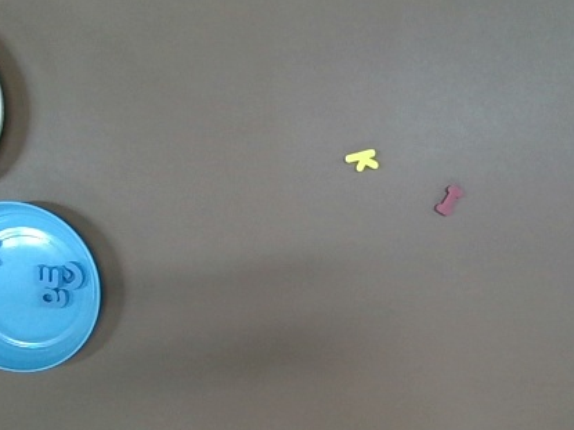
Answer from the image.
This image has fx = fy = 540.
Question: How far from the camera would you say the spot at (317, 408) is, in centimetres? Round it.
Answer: Roughly 62 cm.

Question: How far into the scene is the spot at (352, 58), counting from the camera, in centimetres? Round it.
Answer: Maybe 59 cm.

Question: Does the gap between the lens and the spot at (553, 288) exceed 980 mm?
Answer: No.

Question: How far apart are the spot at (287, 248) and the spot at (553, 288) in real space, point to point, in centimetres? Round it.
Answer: Around 30 cm.

